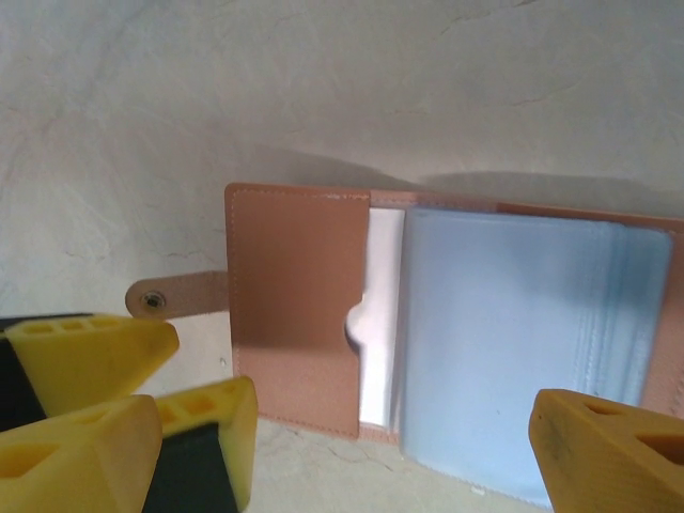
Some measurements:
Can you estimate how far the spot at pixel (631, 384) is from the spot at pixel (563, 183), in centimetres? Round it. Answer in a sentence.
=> Between the spot at pixel (563, 183) and the spot at pixel (631, 384), the distance is 6 centimetres.
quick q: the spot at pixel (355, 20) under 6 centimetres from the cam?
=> nope
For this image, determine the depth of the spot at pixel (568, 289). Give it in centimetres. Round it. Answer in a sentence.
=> From the lens, the spot at pixel (568, 289) is about 12 centimetres away.
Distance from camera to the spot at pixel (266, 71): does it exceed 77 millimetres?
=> yep
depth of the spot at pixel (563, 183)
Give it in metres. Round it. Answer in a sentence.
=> Relative to the camera, the spot at pixel (563, 183) sits at a depth of 0.12 metres.
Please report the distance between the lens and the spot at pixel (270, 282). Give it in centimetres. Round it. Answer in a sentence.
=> From the viewpoint of this photo, the spot at pixel (270, 282) is 17 centimetres away.
